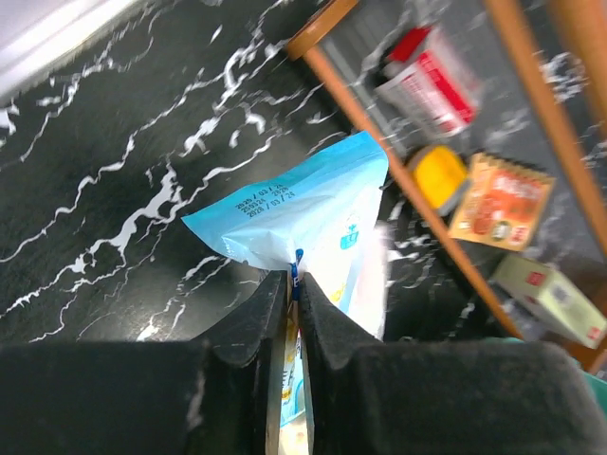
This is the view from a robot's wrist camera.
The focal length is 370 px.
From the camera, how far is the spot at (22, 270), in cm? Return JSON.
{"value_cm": 22.6}

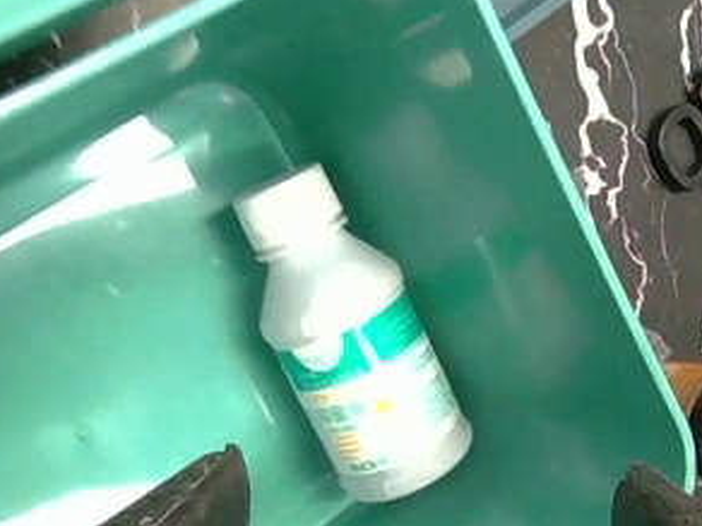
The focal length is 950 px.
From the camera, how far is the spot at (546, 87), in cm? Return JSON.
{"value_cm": 35.8}

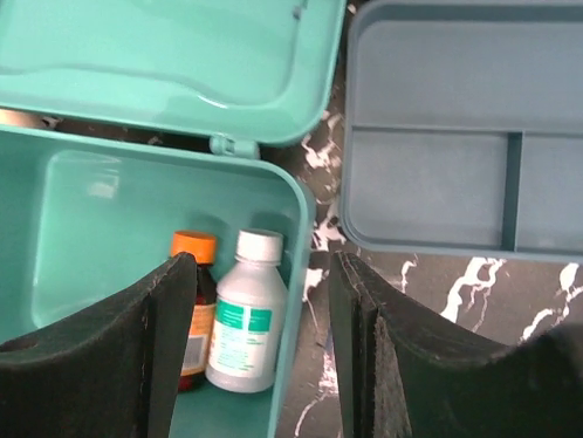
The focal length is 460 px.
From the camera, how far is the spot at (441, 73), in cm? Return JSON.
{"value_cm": 30.1}

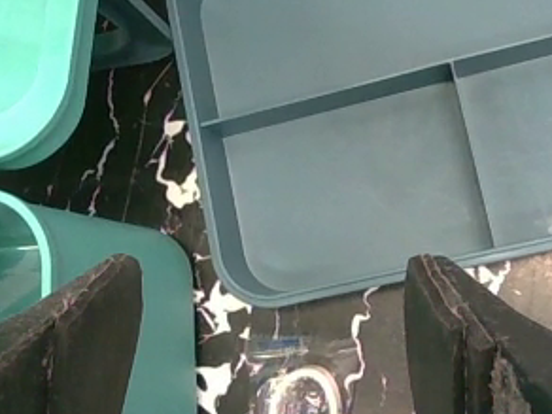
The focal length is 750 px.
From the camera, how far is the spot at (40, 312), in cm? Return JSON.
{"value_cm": 11.1}

